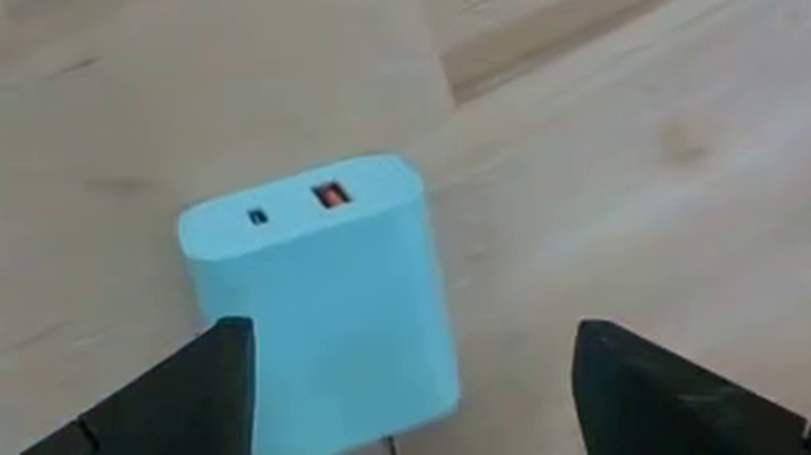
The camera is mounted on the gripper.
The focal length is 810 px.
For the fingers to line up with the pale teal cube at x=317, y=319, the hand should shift 0.6 inches left.
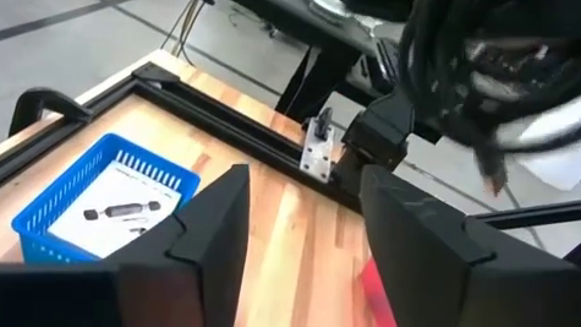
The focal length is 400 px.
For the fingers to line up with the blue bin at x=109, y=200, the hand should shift 6.8 inches left.
